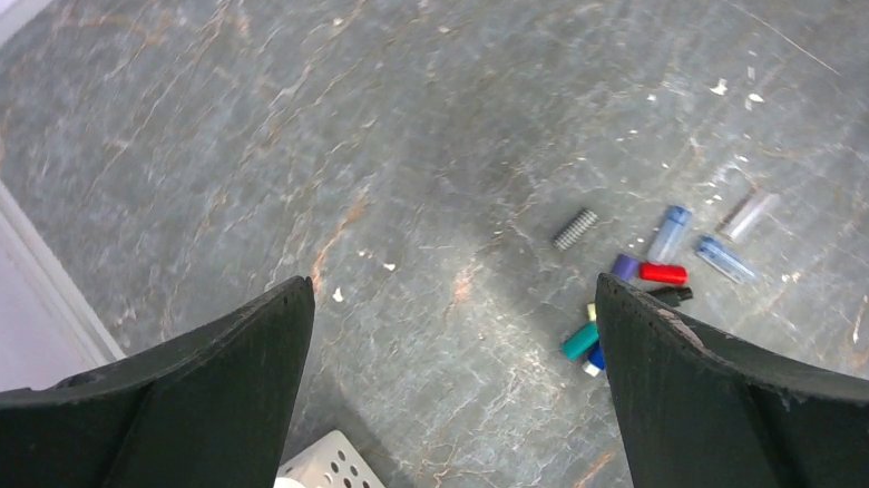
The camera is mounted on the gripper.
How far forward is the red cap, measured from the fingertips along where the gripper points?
The approach depth from the fingertips to the red cap is about 10.6cm.
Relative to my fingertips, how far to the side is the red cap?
The lateral offset of the red cap from the gripper fingertips is 14.6cm to the right.
